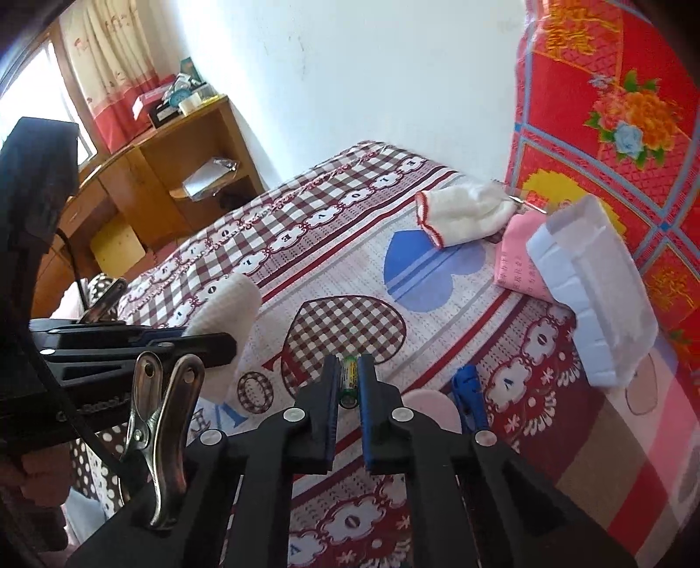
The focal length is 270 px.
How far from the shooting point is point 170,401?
2.40 inches

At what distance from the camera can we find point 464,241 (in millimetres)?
192

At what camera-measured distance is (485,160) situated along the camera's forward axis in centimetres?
22.1

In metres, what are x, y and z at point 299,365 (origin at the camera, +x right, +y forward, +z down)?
(-0.034, 0.170, 0.046)

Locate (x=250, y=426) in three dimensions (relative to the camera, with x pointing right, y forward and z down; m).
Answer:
(-0.064, 0.149, 0.085)

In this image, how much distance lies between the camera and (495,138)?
19.6 cm

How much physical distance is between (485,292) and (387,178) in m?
0.163

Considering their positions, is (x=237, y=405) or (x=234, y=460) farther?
(x=237, y=405)

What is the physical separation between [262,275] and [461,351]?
0.164 metres

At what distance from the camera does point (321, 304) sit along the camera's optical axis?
19.2 cm

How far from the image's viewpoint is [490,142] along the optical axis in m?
0.203

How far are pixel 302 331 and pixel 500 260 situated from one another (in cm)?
15.1

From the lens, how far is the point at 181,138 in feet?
3.176

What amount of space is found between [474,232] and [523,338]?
86 mm

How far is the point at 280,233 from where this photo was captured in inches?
9.53

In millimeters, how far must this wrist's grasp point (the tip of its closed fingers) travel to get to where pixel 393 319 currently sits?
59

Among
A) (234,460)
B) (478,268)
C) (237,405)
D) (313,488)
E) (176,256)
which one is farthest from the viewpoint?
(176,256)

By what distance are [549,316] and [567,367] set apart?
40 millimetres

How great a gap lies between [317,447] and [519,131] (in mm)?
259

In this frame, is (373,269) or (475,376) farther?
(373,269)

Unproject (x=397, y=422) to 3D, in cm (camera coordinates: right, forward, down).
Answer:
(1.4, 7.4, 3.9)

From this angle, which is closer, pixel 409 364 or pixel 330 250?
pixel 409 364

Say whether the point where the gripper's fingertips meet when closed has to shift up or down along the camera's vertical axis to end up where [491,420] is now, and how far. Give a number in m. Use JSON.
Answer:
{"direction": "down", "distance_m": 0.038}

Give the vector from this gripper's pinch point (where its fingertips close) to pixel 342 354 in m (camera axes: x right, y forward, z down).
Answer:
(-0.006, 0.040, 0.002)

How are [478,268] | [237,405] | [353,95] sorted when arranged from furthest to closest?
[353,95], [478,268], [237,405]

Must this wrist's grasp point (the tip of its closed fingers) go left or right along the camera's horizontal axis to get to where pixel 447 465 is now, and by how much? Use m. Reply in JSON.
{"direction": "right", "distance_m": 0.023}

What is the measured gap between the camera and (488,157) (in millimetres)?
216
